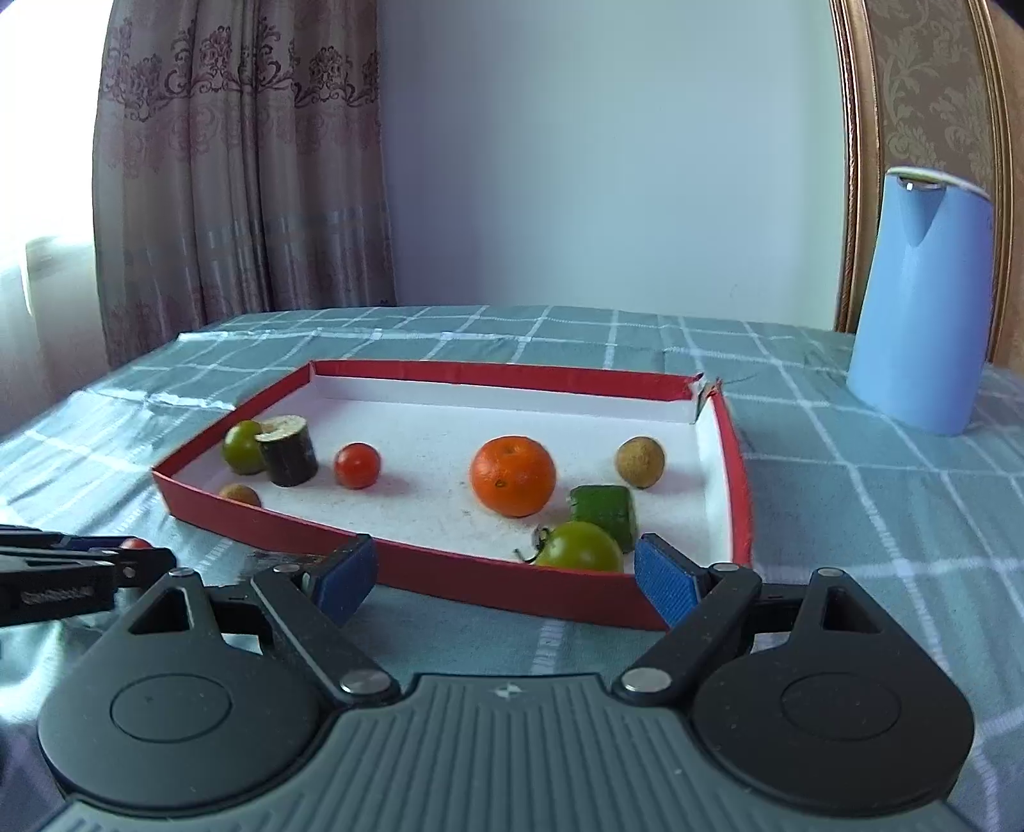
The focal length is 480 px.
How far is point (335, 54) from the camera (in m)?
0.982
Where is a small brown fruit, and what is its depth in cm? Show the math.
Position in the image: (641, 457)
Edge pixels: (623, 443), (658, 479)
Size in pixels = √((658 - 623)² + (479 - 443)²) = 50 px
Physical size ≈ 2.8 cm
Depth = focal length × physical size / size in pixels = 480 × 2.8 / 50 = 26.9 cm
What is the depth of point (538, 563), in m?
0.185
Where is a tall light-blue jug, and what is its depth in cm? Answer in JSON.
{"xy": [912, 351], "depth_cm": 30.7}
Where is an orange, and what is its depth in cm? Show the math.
Position in the image: (513, 469)
Edge pixels: (475, 456), (551, 494)
Size in pixels = √((551 - 475)² + (494 - 456)²) = 85 px
Physical size ≈ 4.4 cm
Depth = focal length × physical size / size in pixels = 480 × 4.4 / 85 = 24.8 cm
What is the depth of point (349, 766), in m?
0.040
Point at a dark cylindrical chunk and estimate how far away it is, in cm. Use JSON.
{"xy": [286, 446], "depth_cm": 26.6}
